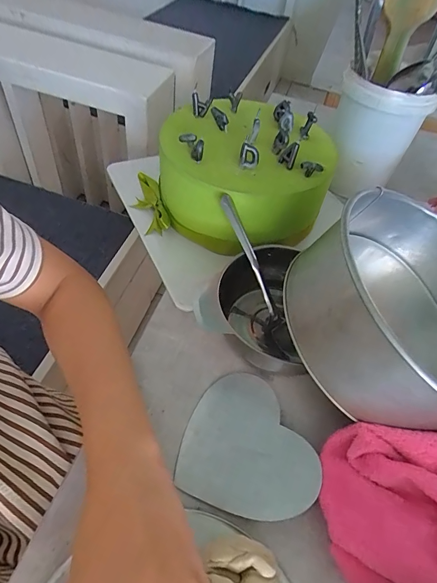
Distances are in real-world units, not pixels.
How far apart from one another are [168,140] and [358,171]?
248mm

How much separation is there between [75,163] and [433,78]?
0.845m

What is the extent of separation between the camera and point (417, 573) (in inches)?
8.34

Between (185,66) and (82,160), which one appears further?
(82,160)

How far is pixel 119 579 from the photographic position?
15.8 cm

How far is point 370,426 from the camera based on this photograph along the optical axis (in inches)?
10.05

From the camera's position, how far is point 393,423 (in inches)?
9.84

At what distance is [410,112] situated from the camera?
41.5 cm

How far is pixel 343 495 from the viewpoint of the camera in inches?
9.56

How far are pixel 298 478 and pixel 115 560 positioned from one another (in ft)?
0.455

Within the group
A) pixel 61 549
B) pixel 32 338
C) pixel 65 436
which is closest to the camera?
pixel 61 549

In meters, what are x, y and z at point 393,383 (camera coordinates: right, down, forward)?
(0.109, 0.057, 0.226)

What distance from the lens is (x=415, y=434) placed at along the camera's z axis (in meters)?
0.248

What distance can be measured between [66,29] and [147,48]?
0.159m

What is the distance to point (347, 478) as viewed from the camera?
251 mm

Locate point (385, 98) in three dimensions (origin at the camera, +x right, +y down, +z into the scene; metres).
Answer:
(0.187, -0.217, 0.410)

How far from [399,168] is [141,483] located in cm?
74.1

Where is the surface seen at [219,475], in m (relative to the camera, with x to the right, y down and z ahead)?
(0.001, 0.133, 0.264)

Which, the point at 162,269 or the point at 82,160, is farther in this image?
the point at 82,160

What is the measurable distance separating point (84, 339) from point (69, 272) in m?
0.081

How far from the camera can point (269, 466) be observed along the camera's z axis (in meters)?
0.266

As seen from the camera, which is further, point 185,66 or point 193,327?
point 185,66

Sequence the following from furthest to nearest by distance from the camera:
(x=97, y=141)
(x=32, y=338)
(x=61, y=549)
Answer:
(x=97, y=141) → (x=32, y=338) → (x=61, y=549)
